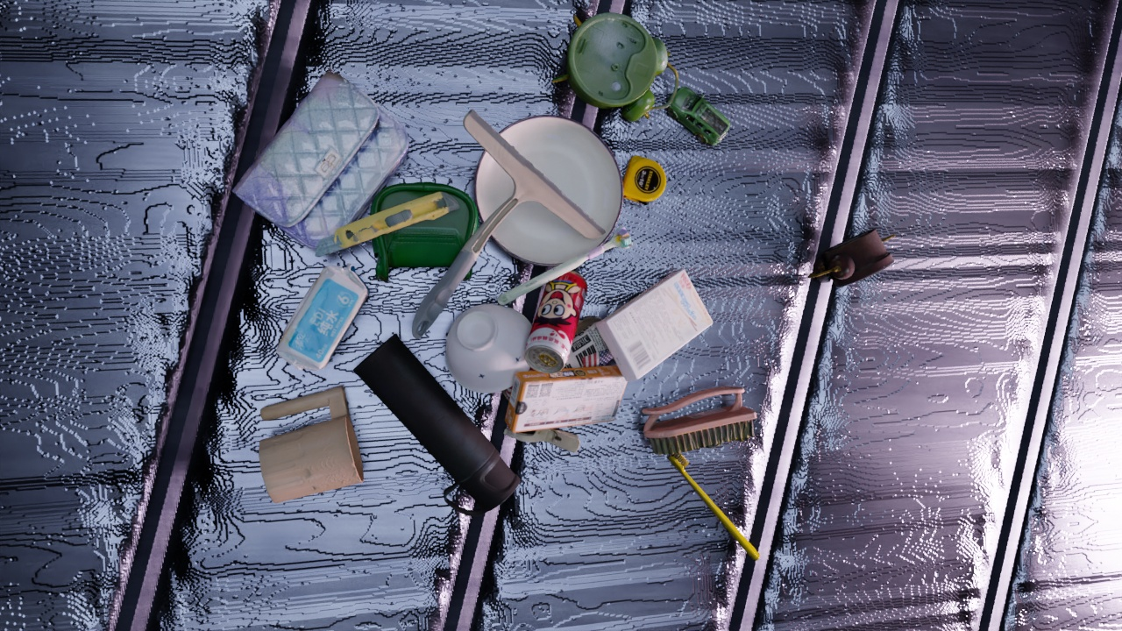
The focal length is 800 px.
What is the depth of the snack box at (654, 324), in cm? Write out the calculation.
Edge pixels: (612, 355), (699, 296)
True size parallel to the image plane ≈ 13.6 cm
Apparent size = √((699 - 612)² + (355 - 296)²) = 105 px
Distance from the camera = focal length × true size / apparent size = 800 × 13.6 / 105 = 103.6 cm
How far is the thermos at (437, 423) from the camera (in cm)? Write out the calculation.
Edge pixels: (375, 350), (503, 503)
True size parallel to the image plane ≈ 24.6 cm
Apparent size = √((503 - 375)² + (503 - 350)²) = 199 px
Distance from the camera = focal length × true size / apparent size = 800 × 24.6 / 199 = 98.9 cm
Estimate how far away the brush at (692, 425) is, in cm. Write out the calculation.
Edge pixels: (643, 435), (755, 412)
True size parallel to the image plane ≈ 15.1 cm
Apparent size = √((755 - 643)² + (435 - 412)²) = 114 px
Distance from the camera = focal length × true size / apparent size = 800 × 15.1 / 114 = 106.0 cm
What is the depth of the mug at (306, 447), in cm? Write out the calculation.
Edge pixels: (259, 457), (355, 433)
True size parallel to the image plane ≈ 11.9 cm
Apparent size = √((355 - 259)² + (457 - 433)²) = 99 px
Distance from the camera = focal length × true size / apparent size = 800 × 11.9 / 99 = 96.2 cm
